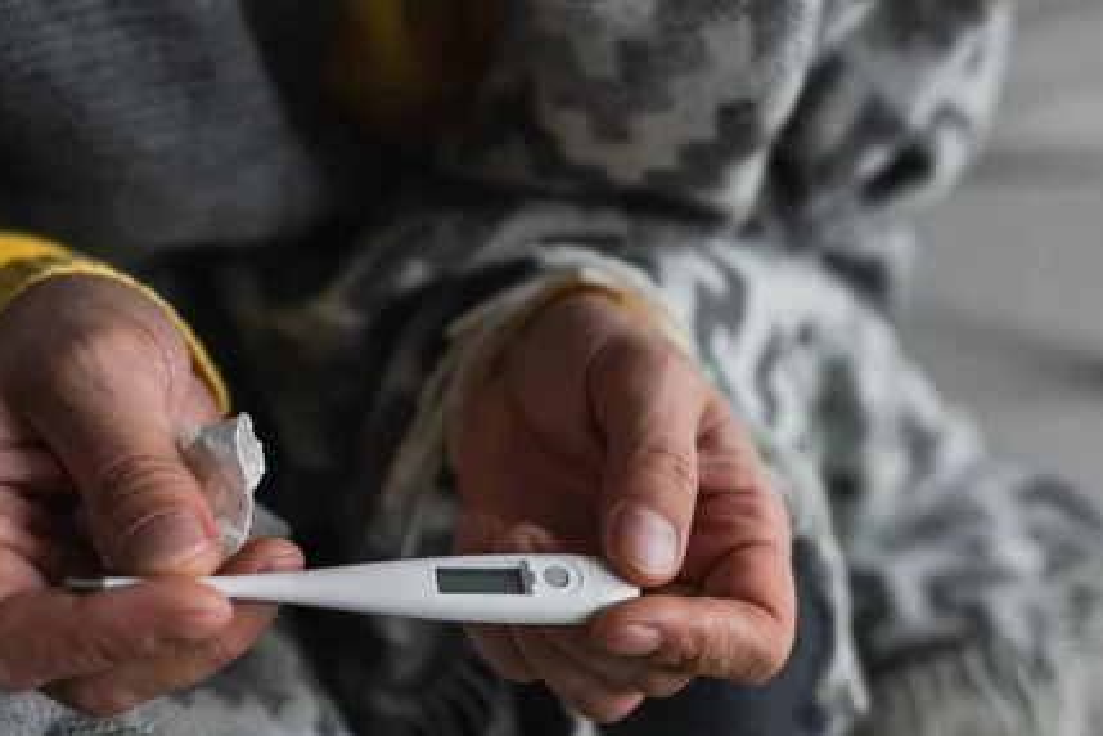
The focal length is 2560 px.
Prompt: Could you estimate how far the spot at <824, 675> is from the camera? No need to be exact. Spell it out.
Response: twenty-eight inches

Prompt: between the digital thermometer at <440, 590> and the spot at <428, 189> which is further from camera
Response: the spot at <428, 189>

Prompt: At what distance from the camera does the spot at <350, 472> appear? No need to be exact. Spell it out.
Response: twenty-nine inches

Prompt: What depth would a depth sensor at the camera report for the spot at <127, 431>? No need to be exact. Spell it out.
Response: twenty-two inches

